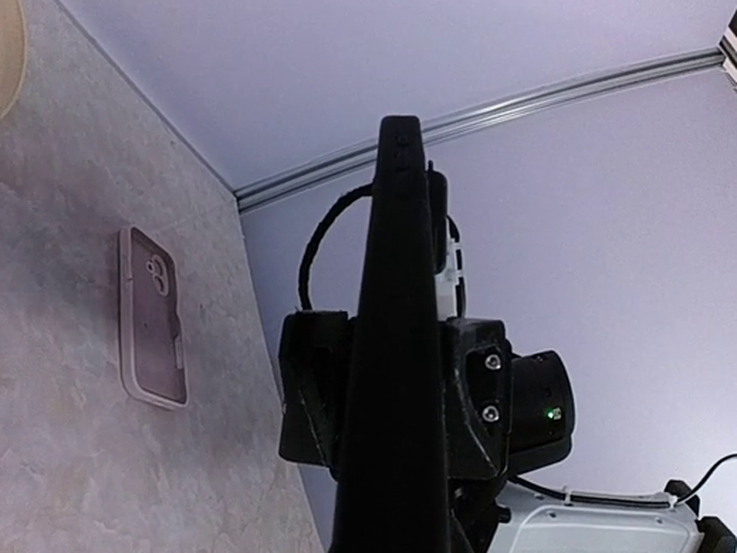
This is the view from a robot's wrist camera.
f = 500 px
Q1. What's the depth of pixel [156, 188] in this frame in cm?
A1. Depth: 48.6 centimeters.

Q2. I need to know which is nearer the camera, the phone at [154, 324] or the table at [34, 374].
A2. Should be the table.

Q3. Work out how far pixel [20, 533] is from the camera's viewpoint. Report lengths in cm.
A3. Looks like 18.4 centimeters.

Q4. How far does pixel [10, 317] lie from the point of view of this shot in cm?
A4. 23.6 centimeters or so.

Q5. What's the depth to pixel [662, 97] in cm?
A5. Depth: 75.9 centimeters.

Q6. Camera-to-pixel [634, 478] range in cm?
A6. It's roughly 59.9 centimeters from the lens.

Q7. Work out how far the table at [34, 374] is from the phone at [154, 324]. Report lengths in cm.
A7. Just about 15.2 centimeters.

